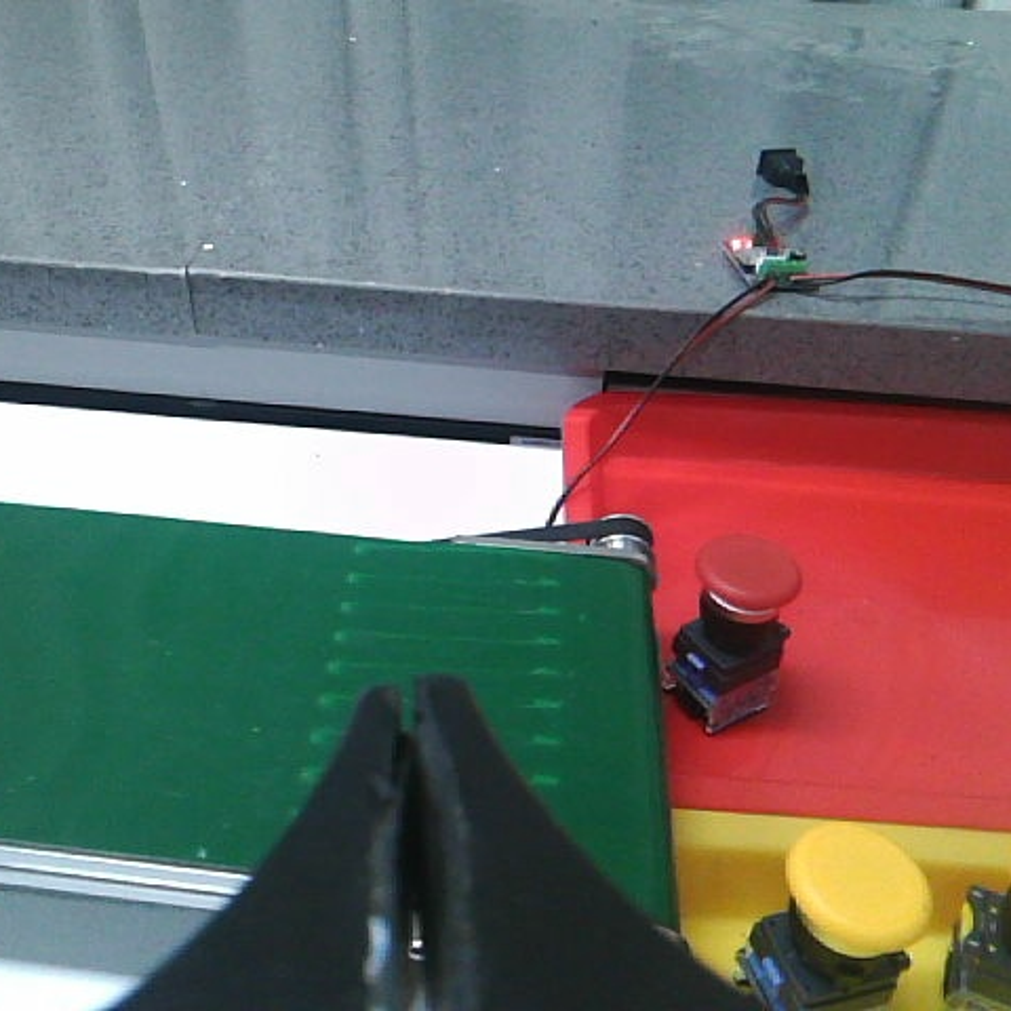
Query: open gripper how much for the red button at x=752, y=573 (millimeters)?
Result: about 36 mm
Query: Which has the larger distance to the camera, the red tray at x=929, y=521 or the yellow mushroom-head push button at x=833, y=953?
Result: the red tray
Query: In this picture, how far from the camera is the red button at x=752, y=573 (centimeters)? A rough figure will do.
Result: about 38 cm
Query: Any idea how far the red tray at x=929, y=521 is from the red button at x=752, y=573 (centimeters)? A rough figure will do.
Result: about 20 cm
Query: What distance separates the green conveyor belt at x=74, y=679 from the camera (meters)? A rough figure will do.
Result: about 0.35 m
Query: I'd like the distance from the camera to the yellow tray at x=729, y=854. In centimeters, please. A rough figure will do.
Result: about 35 cm
